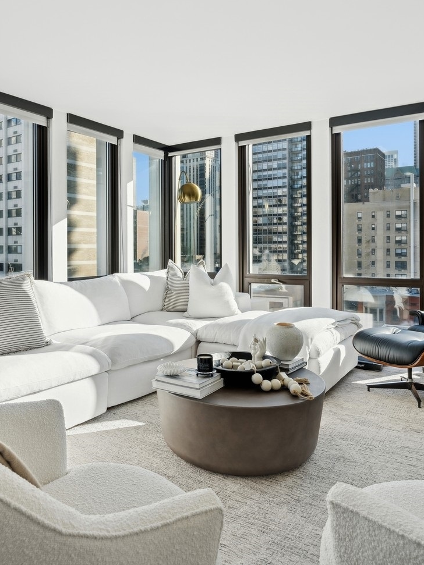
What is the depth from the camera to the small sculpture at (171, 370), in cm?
206.0
